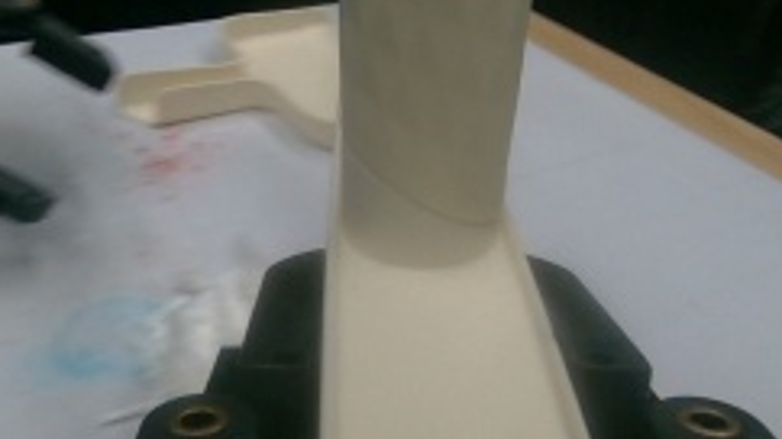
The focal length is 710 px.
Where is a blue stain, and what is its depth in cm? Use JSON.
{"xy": [108, 343], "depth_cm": 27.4}
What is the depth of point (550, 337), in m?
0.086
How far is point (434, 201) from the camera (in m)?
0.094
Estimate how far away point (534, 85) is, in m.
0.498
